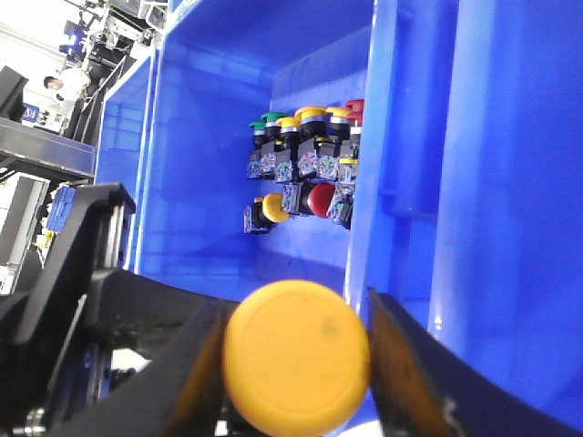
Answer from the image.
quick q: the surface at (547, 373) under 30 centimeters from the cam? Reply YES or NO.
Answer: YES
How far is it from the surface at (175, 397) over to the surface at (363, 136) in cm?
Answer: 16 centimeters
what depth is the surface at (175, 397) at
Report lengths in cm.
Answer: 7 centimeters
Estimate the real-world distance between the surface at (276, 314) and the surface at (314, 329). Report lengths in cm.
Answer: 1 centimeter
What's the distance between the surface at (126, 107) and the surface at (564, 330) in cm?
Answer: 92 centimeters
